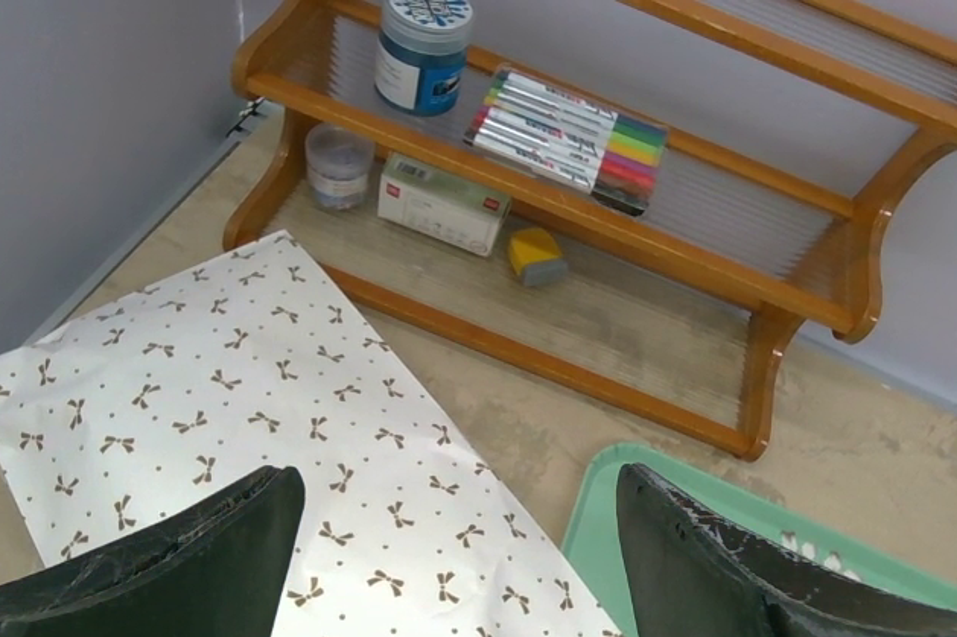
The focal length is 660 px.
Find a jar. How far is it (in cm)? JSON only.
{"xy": [410, 61], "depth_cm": 45.3}
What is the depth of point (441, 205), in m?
0.573
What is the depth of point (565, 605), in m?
0.352
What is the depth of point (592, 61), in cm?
53.1
